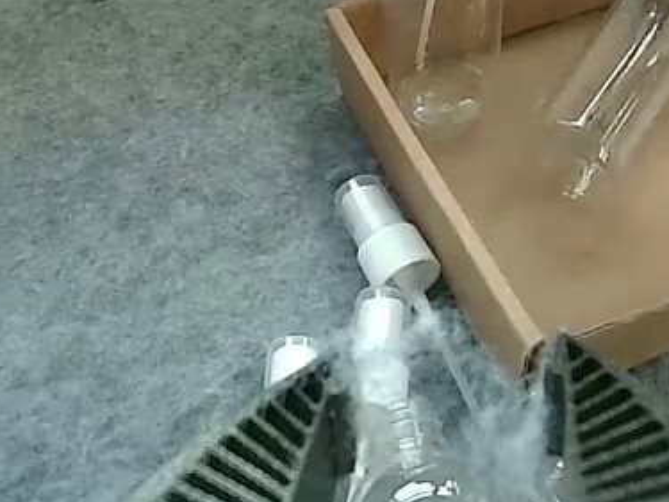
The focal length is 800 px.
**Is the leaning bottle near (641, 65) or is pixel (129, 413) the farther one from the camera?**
leaning bottle near (641, 65)

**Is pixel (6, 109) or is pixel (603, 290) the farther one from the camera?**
pixel (6, 109)

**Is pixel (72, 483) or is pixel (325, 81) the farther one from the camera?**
pixel (325, 81)

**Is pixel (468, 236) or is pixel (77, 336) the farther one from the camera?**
pixel (77, 336)

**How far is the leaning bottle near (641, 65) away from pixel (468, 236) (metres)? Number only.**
0.120

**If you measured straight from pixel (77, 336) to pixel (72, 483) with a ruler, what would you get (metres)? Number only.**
0.048

